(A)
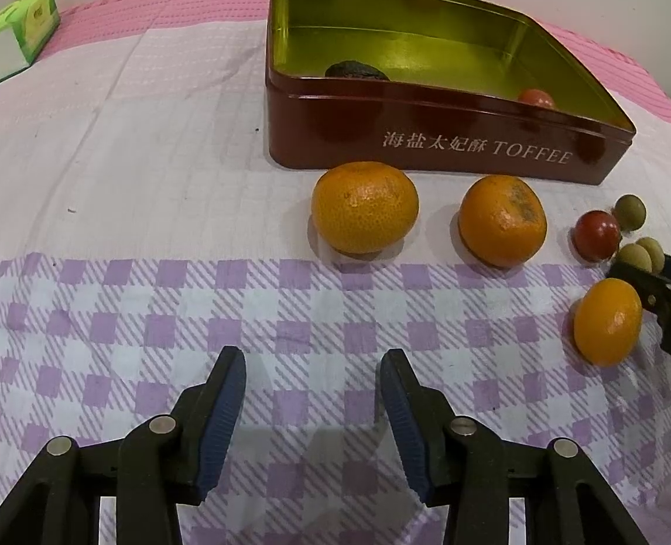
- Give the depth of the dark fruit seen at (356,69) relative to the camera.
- 0.171 metres from the camera.
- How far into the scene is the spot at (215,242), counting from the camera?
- Around 0.146 metres.
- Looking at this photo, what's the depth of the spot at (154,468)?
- Its depth is about 0.059 metres.
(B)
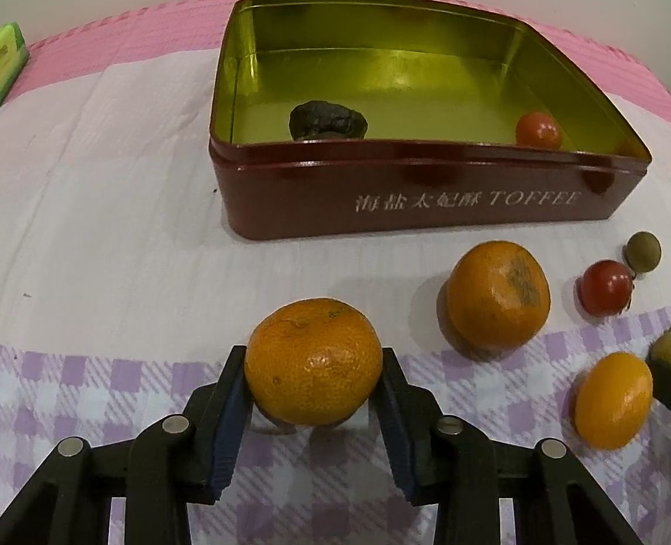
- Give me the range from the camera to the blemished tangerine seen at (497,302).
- It's roughly 0.113 metres from the lens.
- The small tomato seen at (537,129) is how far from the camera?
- Close to 0.174 metres.
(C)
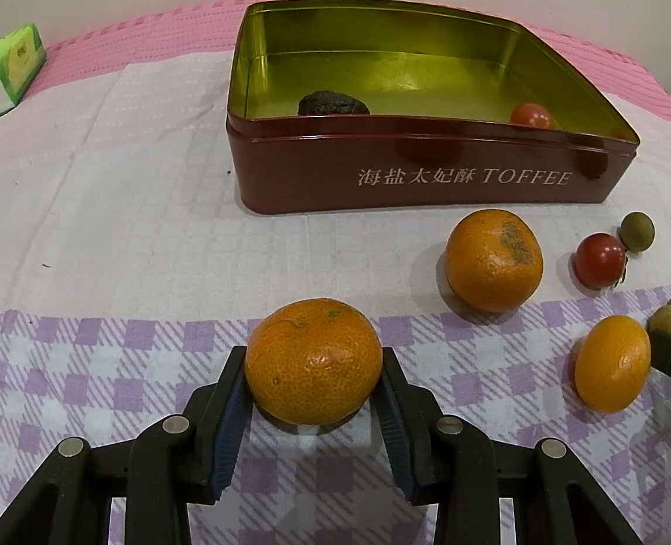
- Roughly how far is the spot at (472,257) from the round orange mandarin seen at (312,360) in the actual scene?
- About 0.070 metres apart.
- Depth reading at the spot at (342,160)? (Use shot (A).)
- Around 0.169 metres.
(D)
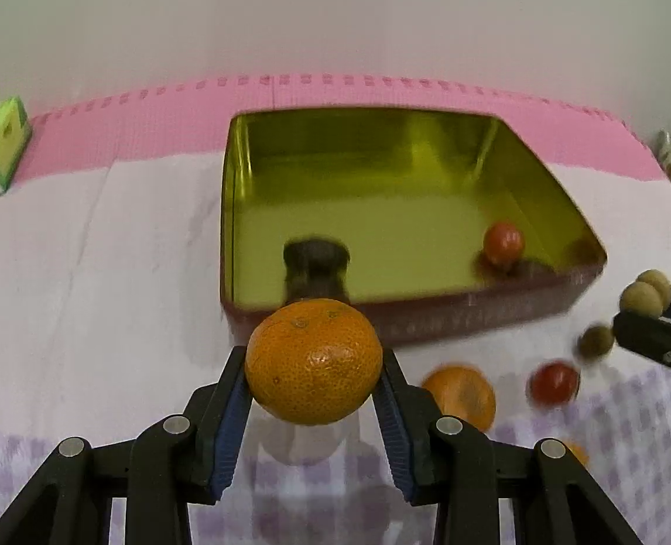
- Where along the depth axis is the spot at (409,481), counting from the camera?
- Depth: 0.068 metres.
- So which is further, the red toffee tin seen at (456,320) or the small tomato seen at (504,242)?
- The small tomato is further away.
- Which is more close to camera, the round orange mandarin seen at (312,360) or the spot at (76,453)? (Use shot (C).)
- Going with the spot at (76,453).
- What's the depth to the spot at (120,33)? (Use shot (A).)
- 0.243 metres from the camera.
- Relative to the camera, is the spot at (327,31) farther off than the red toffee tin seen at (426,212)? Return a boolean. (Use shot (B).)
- True
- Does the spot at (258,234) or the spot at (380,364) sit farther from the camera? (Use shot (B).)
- The spot at (258,234) is the farther one.
